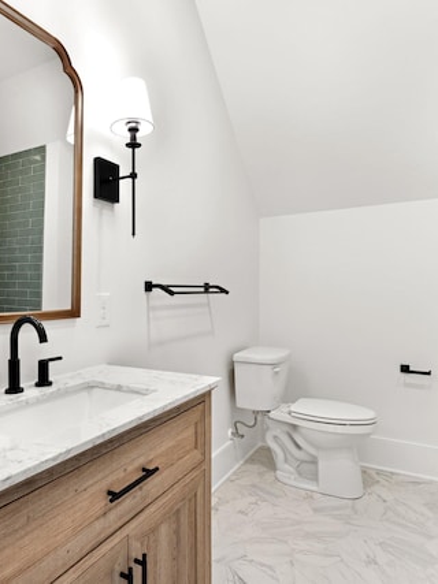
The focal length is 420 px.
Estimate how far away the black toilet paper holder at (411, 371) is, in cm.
262.7
